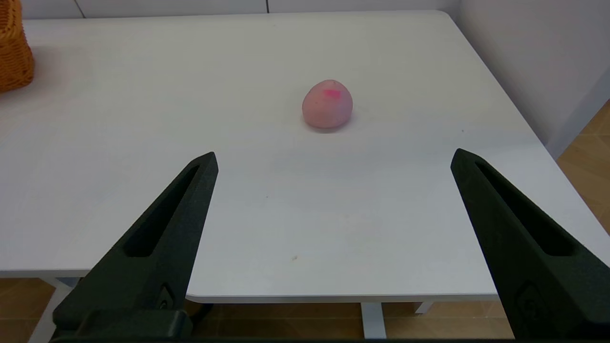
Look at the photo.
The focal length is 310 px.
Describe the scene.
A white table stands on a brown tiled floor, with a pinkish, rounded object resting on it. Part of a brown woven item shows at the left edge. Two dark gripper fingers reach in from the bottom of the view.
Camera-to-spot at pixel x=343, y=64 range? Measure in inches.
Roughly 19.6 in.
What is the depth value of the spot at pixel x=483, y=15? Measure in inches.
Estimated at 21.1 in.
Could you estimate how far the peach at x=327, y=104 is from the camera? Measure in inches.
Around 14.2 in.
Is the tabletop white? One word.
Yes
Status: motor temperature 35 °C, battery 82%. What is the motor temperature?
35 °C
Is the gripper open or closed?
It is open.
